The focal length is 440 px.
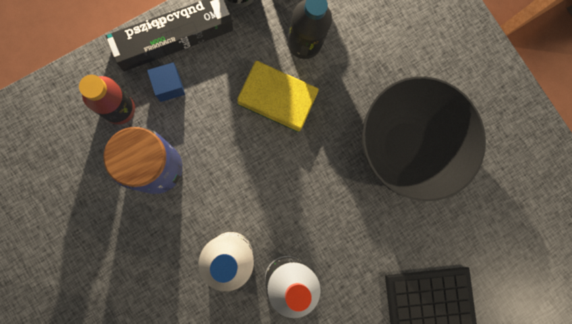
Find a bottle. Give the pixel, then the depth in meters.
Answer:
(309, 28), 0.606 meters

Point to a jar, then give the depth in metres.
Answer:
(142,160), 0.534 metres

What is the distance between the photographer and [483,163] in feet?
2.324

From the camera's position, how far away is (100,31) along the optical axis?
4.940ft

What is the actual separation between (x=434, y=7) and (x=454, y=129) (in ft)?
0.704

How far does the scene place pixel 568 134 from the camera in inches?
28.60

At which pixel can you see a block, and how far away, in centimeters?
(166, 82), 64.2 centimeters

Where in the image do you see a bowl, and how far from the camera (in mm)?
(423, 138), 701 mm

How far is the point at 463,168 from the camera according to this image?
0.658m

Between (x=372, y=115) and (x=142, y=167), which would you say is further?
(x=372, y=115)

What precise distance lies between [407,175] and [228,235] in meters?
0.307

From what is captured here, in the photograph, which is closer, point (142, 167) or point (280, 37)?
point (142, 167)

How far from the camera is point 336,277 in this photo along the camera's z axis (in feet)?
2.188

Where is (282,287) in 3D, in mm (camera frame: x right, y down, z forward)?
(-4, 150, 527)

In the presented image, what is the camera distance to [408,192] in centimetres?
65.2

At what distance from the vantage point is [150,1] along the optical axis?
1534 mm

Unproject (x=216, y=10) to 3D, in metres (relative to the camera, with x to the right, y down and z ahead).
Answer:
(-0.105, -0.227, 0.661)

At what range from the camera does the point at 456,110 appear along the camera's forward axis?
2.191 feet

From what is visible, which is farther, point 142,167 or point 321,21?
point 321,21

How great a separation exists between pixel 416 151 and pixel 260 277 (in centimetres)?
31.1

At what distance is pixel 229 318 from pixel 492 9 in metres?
1.530
